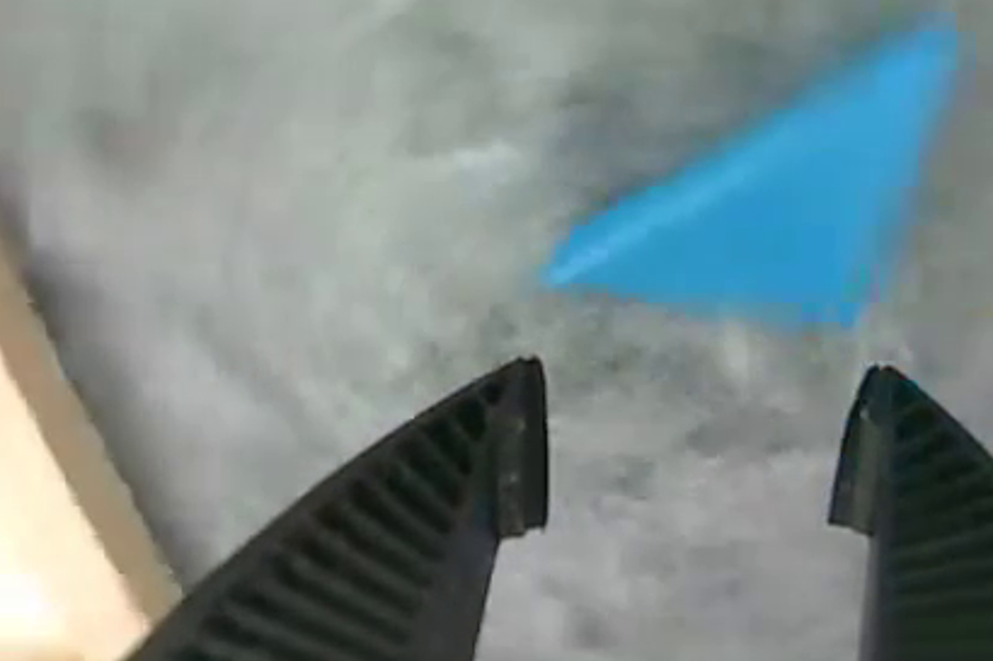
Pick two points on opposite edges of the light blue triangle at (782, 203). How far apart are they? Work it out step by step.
Physical size ≈ 2.4 cm
Opposite edges: (739, 133), (854, 321)
Apparent size = sqrt((854 - 739)^2 + (321 - 133)^2) = 220 px
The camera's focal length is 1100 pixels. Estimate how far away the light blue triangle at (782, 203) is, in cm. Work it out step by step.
Distance = focal length * physical size / apparent size = 1100 * 2.4 / 220 = 12.0 cm
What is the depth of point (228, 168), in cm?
12.8
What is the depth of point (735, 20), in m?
0.12
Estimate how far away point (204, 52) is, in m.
0.12
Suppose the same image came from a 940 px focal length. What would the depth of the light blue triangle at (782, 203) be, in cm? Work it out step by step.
Distance = focal length * physical size / apparent size = 940 * 2.4 / 220 = 10.3 cm
